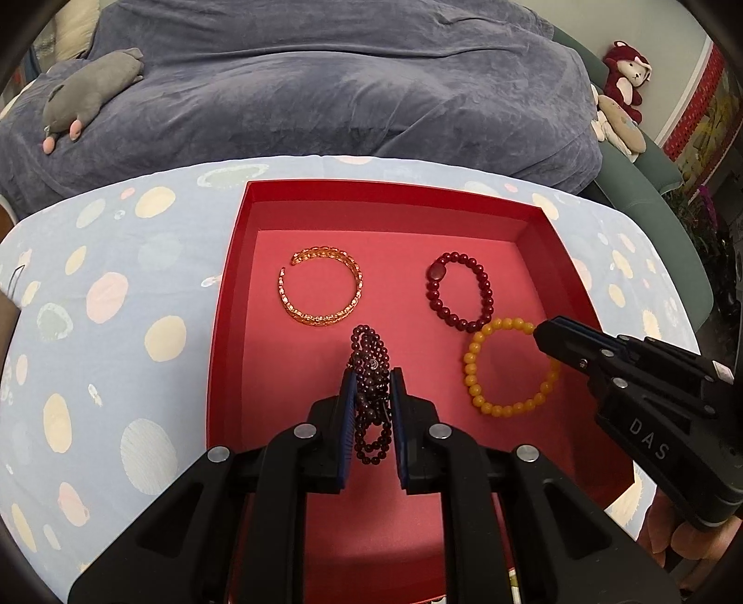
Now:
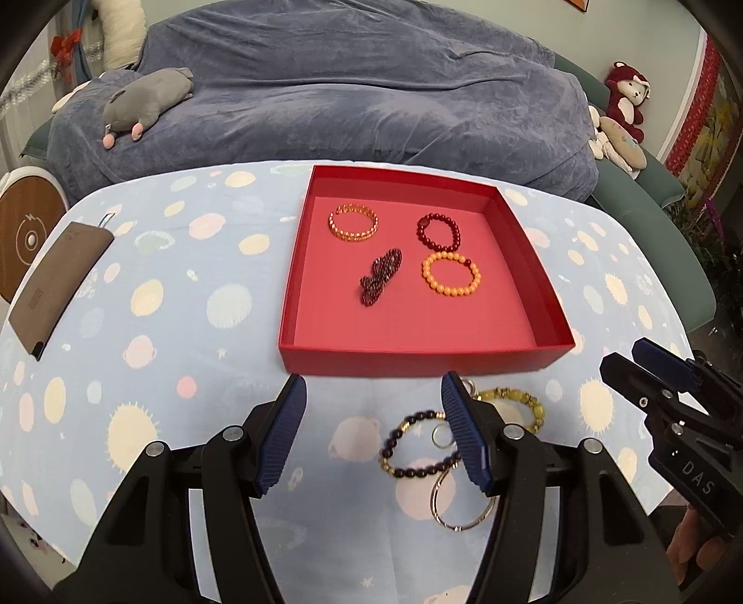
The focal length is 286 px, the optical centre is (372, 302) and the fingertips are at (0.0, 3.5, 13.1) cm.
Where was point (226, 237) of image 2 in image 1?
[129, 321]
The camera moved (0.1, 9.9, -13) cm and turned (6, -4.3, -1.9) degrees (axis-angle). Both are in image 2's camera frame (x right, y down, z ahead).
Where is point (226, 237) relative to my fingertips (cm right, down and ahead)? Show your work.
Match in image 1: (129, 321)
Lens distortion: too large to triangulate
Depth by eye ≈ 29.3 cm
Right of the camera ≈ -16.7 cm
Down from the camera ≈ -7.4 cm
From the fingertips = (right, down, depth) - fingertips = (-16.7, -7.4, 29.3) - (0.0, 3.5, 13.1) = (-16.7, -10.9, 16.2) cm
Between the fingers? no
